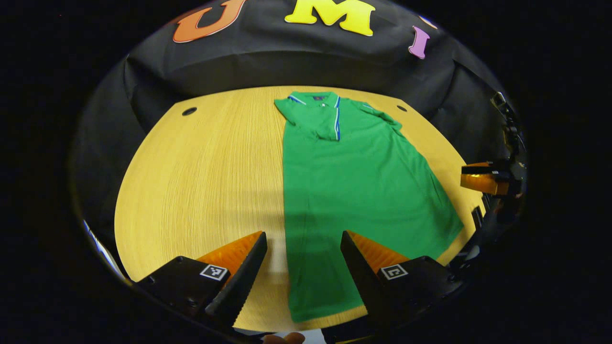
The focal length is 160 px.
**Which would the camera see as farther away: the spot at pixel (387,155) or the spot at pixel (304,210)?**
The spot at pixel (387,155)

**If I'm looking through this camera, how far away is the spot at pixel (286,272)?**
Approx. 5.5 inches

**Checking: how far is the spot at pixel (296,282) from my camera right now?**
Approx. 5.2 inches

